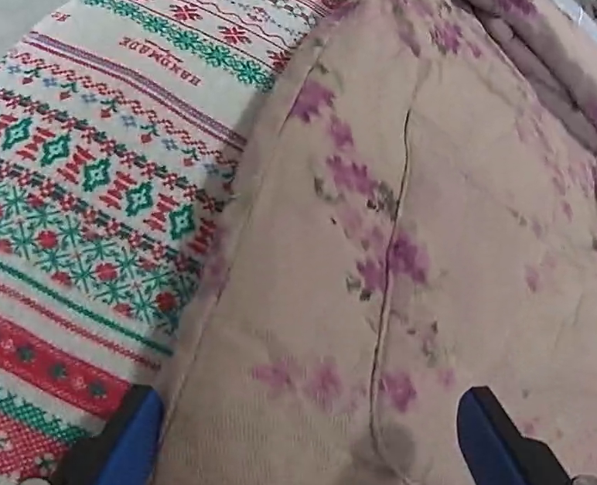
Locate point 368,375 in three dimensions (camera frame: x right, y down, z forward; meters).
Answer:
(0.021, 0.039, 0.135)

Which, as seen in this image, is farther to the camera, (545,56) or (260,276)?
(545,56)

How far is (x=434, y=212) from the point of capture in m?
0.184

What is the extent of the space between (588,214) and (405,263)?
7.05 inches

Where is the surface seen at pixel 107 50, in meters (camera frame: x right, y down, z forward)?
(-0.078, -0.080, 0.173)

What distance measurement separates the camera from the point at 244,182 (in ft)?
0.488

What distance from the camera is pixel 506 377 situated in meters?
0.164

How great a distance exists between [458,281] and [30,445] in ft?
0.504

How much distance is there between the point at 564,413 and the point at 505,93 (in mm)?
191

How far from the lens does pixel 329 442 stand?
0.119 metres

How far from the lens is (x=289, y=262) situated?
0.141m

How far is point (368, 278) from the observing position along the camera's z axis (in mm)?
153

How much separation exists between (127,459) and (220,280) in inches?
2.20

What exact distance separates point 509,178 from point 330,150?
4.33 inches

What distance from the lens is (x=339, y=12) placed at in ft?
0.750

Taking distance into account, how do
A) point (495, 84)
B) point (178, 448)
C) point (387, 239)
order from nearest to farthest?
point (178, 448) → point (387, 239) → point (495, 84)

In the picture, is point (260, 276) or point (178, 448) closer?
point (178, 448)

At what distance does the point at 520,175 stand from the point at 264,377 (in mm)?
185

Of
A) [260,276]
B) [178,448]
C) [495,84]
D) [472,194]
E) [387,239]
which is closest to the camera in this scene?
[178,448]

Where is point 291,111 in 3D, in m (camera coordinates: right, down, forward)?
(-0.003, -0.049, 0.173)

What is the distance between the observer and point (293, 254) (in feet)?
0.470

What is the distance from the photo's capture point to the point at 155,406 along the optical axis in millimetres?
103

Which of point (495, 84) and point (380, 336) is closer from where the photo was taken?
point (380, 336)
